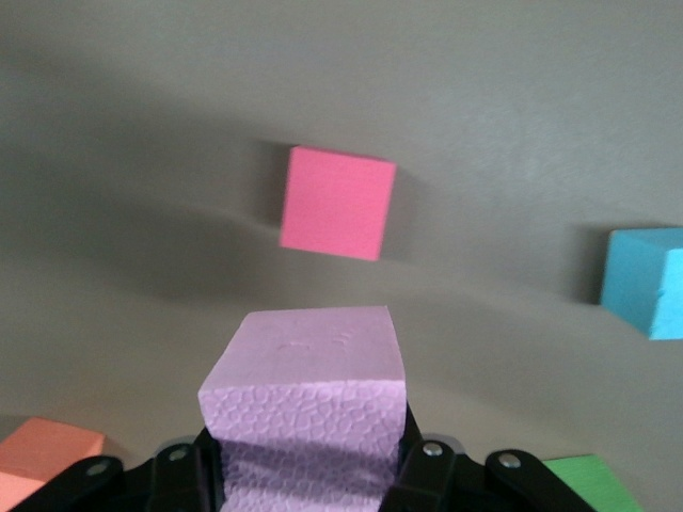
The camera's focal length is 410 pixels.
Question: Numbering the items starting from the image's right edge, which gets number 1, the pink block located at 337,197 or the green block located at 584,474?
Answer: The green block

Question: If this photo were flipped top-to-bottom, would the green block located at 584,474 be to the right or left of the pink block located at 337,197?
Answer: Right

